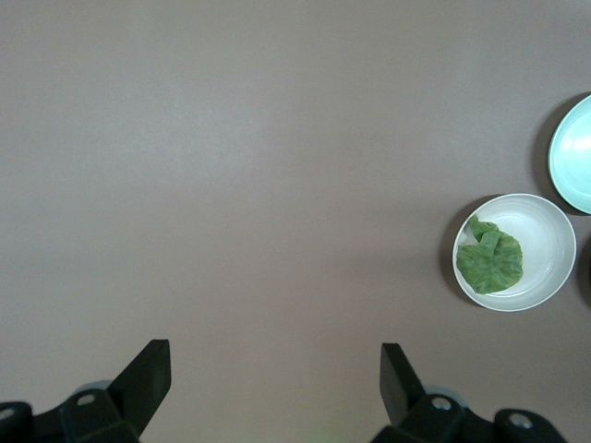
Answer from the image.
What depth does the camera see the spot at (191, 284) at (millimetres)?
The camera is 632 millimetres from the spot at (191, 284).
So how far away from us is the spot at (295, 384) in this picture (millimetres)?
Close to 654 millimetres.
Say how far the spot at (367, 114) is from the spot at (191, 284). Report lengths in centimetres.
They're about 41.7 centimetres apart.
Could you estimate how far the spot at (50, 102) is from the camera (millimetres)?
589 millimetres.
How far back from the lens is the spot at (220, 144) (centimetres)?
I'd say 59.1 centimetres.
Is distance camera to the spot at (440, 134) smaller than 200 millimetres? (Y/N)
N
